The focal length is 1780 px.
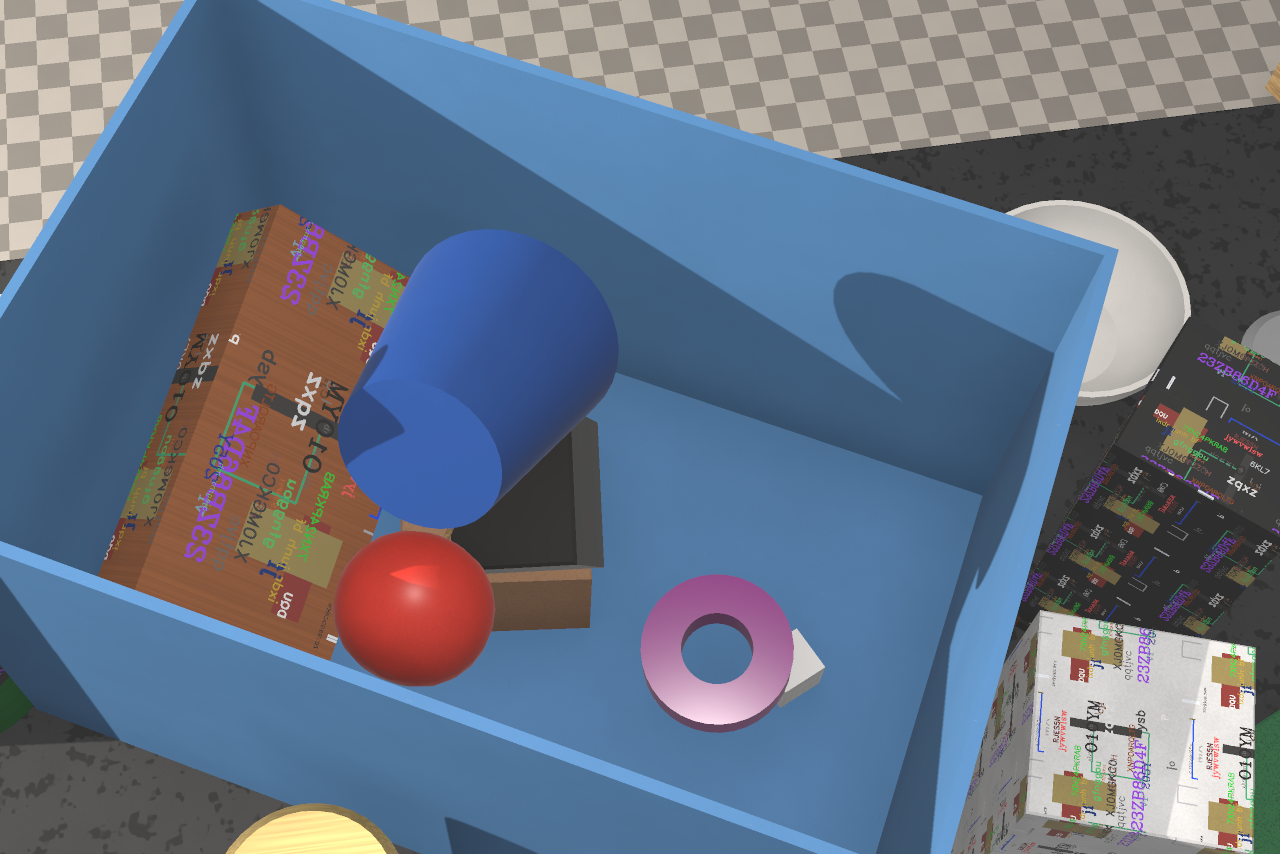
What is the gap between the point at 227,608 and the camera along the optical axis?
0.732 m

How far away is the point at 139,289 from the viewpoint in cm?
75.0

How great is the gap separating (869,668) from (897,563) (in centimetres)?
5.5

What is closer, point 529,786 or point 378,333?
point 529,786

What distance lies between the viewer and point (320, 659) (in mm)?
589

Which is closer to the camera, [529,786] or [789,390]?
[529,786]

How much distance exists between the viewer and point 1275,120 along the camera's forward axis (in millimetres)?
984

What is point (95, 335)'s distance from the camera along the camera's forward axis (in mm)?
724

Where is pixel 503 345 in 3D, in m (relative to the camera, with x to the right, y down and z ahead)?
(-0.048, -0.029, 0.629)

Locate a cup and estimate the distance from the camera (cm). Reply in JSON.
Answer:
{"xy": [476, 377], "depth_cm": 61.5}

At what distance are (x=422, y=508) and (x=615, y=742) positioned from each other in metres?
0.212

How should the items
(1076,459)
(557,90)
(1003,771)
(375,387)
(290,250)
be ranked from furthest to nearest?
(1076,459)
(290,250)
(557,90)
(1003,771)
(375,387)

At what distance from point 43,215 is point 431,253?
1261 mm

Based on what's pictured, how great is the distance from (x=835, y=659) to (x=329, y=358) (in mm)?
270

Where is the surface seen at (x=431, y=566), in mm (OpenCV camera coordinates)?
(-79, 53, 673)

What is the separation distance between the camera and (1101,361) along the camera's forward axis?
90.4cm

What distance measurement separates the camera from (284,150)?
81.8cm

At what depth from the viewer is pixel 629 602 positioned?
0.835 metres
